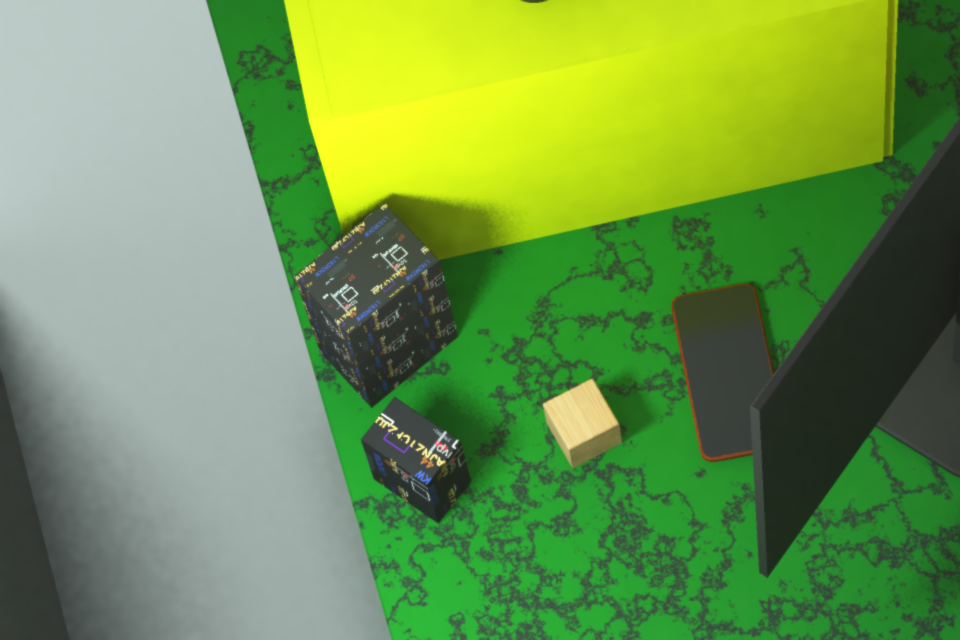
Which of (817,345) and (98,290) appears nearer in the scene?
(817,345)

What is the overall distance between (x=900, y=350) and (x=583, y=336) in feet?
1.123

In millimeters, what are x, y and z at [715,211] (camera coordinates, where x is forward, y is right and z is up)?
(3220, 201, 93)

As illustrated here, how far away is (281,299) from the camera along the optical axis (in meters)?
3.952

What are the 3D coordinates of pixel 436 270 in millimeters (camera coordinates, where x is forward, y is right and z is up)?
(3055, -35, 40)

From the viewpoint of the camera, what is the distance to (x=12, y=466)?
377.7 centimetres

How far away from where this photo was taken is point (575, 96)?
2.990m

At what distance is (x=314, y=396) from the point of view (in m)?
3.907

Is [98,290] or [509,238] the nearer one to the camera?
[509,238]

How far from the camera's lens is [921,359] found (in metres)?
3.034

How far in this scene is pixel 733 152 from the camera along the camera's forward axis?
3147mm

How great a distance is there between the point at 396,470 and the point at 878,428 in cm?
40.4

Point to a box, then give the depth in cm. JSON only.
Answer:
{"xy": [377, 304], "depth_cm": 303.2}

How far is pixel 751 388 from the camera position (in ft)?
10.326

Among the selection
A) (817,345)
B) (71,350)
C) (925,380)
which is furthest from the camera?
(71,350)

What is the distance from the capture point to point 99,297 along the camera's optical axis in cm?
397.0

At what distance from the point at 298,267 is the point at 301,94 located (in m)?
0.164

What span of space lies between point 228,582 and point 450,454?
83.3 centimetres
